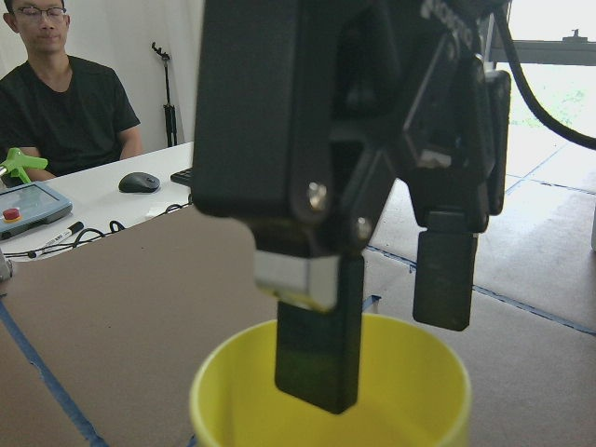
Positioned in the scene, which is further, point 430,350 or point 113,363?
point 113,363

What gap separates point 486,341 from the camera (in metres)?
0.43

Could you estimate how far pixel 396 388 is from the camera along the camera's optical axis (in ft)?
0.49

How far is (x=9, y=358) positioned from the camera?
17.13 inches

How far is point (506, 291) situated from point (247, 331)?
17.38 inches

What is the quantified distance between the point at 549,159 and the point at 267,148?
987mm

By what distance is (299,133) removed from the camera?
0.09m

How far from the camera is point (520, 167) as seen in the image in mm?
876

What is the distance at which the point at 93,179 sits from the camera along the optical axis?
1.18 m

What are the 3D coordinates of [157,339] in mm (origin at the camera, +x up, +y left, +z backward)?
(-118, 147, -452)

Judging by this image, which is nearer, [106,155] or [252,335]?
[252,335]

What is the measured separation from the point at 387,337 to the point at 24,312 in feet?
1.64

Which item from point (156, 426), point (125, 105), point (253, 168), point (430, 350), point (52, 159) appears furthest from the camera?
point (125, 105)

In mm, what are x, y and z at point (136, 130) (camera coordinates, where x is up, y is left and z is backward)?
(360, 612, -1637)

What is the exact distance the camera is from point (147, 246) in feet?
2.09

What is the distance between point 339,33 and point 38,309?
0.54 meters

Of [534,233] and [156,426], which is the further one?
[534,233]

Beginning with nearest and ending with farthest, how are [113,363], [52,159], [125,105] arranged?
1. [113,363]
2. [52,159]
3. [125,105]

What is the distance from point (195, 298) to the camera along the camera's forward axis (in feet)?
1.69

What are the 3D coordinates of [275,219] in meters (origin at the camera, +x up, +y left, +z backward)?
(0.001, 0.005, -0.092)

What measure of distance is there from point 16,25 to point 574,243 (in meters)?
1.62

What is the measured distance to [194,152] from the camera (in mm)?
100

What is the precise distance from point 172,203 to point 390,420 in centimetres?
92.7
